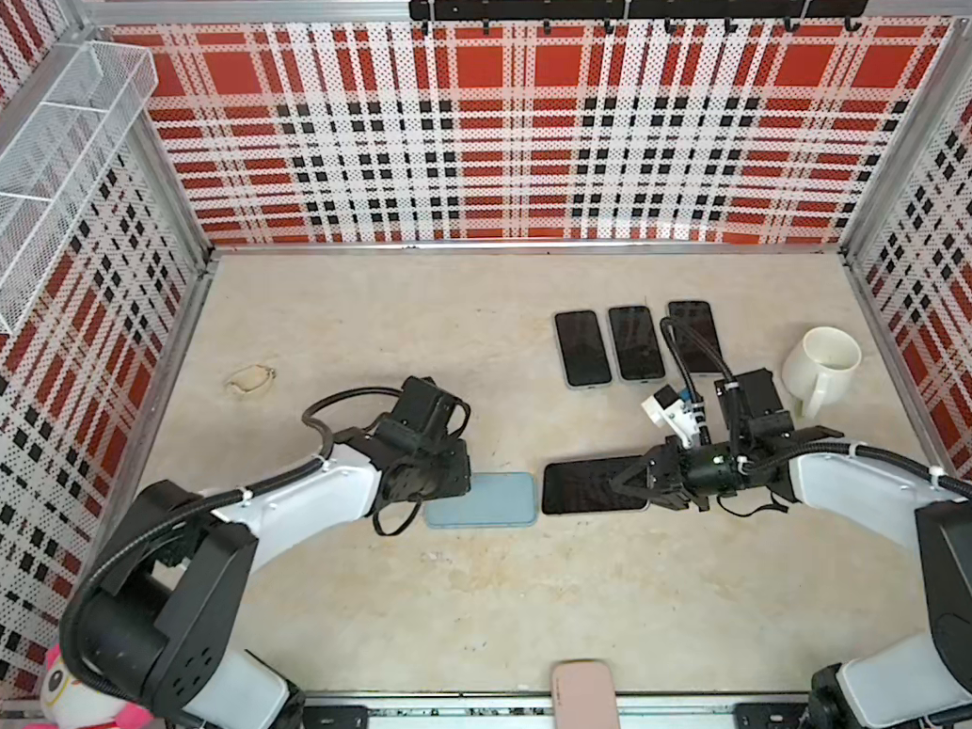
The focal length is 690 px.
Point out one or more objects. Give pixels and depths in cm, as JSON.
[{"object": "black phone", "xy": [639, 356], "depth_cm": 106.7}, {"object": "blue case", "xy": [585, 363], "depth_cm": 107.1}]
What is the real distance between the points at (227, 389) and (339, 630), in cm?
39.7
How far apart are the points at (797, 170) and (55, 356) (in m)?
1.15
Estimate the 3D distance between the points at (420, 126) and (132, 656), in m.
0.84
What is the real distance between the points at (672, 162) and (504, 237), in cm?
32.6
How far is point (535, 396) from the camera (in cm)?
104.4
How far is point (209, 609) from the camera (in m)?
0.44
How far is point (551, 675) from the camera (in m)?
0.78
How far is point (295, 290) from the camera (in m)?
1.19
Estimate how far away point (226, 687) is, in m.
0.55
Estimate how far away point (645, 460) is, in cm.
82.7
